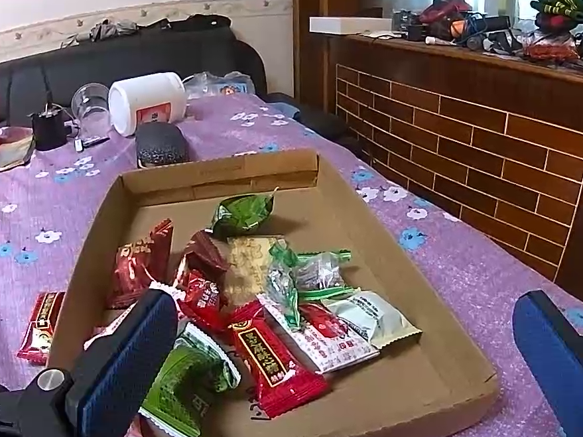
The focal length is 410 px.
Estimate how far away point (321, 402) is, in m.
0.184
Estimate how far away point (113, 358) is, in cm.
7.1
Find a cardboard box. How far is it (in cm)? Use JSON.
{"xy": [434, 384], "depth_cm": 19.6}
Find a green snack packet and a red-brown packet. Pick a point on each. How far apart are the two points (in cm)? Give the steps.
Green snack packet: pixel (238, 214), depth ~ 31.6 cm
Red-brown packet: pixel (286, 384), depth ~ 18.2 cm
Gap in the image plane ~ 9.1 cm
Depth gap = 31.6 - 18.2 = 13.4 cm
Straight-line distance = sqrt(gap in the image plane**2 + depth gap**2) = sqrt(9.1**2 + 13.4**2) = 16.2 cm
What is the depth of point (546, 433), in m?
0.156
